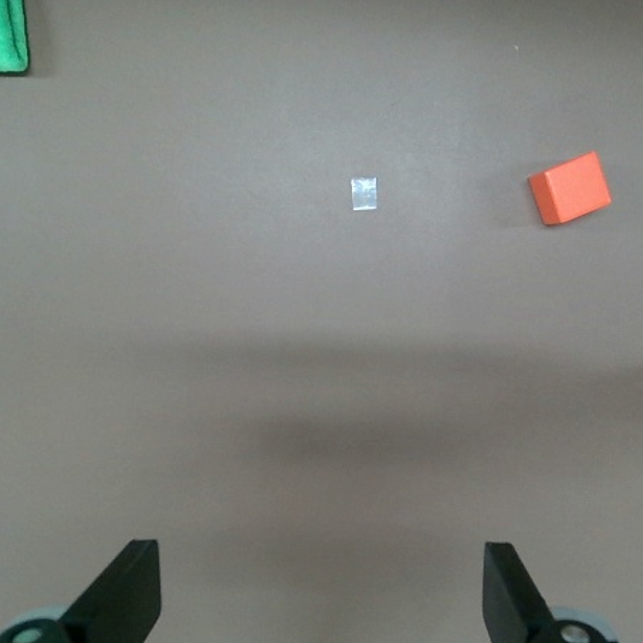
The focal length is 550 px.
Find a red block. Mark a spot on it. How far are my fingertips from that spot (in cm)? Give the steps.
Where the fingertips would meet: at (323, 554), depth ≈ 16.4 cm
Red block: at (569, 190), depth ≈ 49.3 cm
Forward = object depth - fingertip depth = 49.3 - 16.4 = 32.9 cm
Right of the fingertips ≈ 20.1 cm
Down from the fingertips ≈ -20.3 cm
Straight-line distance = sqrt(forward^2 + right^2 + down^2) = sqrt(32.9^2 + 20.1^2 + (-20.3)^2) = 43.6 cm
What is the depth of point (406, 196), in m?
0.54
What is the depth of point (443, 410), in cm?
57.8
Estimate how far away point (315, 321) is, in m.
0.56
